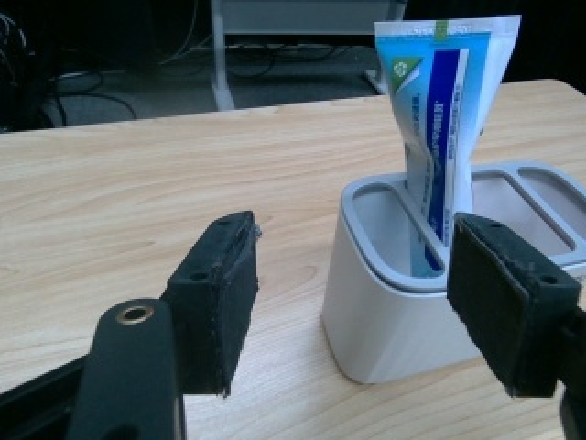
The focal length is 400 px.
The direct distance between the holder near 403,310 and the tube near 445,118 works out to 8.7 centimetres.
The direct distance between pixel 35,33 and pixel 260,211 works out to 169.4 centimetres.
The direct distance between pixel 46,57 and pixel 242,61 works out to 79.3 centimetres.
